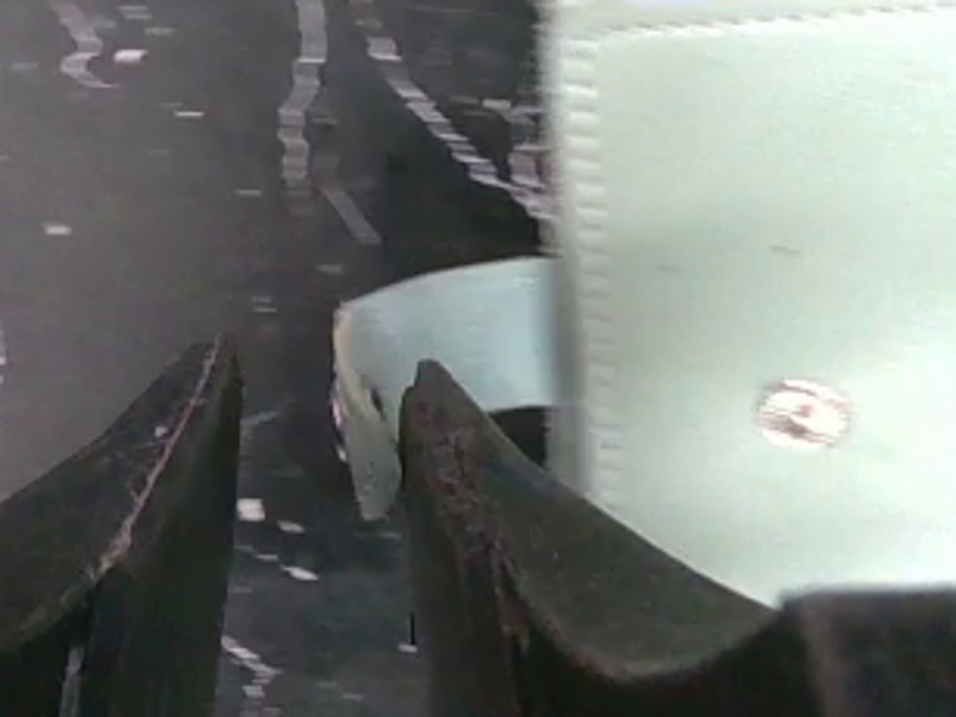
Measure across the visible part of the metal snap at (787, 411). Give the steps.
True size: about 1.1 cm
Opposite edges: (754, 407), (850, 419)
Size in the image = sqrt((850 - 754)^2 + (419 - 407)^2) = 97 px
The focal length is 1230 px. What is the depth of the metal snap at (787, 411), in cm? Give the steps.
Depth = focal length * true size / size in the image = 1230 * 1.1 / 97 = 13.9 cm
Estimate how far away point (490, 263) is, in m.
0.16
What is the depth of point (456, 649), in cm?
9.2
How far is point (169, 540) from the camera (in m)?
0.10
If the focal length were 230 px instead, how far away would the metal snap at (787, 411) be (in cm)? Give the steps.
Depth = focal length * true size / size in the image = 230 * 1.1 / 97 = 2.6 cm
